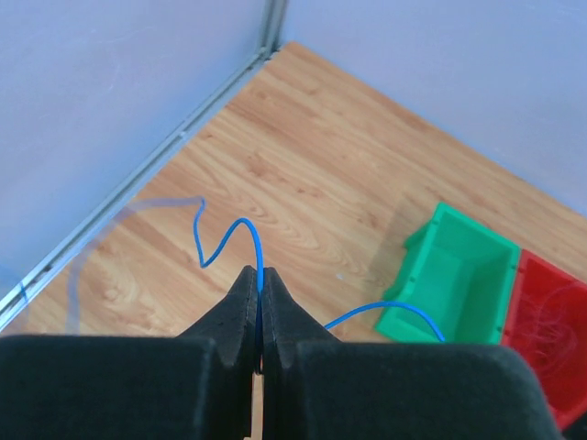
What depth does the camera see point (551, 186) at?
685 millimetres
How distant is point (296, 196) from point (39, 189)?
326 millimetres
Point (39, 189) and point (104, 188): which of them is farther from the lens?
point (104, 188)
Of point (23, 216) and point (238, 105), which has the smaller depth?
point (23, 216)
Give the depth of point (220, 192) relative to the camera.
548 millimetres
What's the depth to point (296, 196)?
576 millimetres
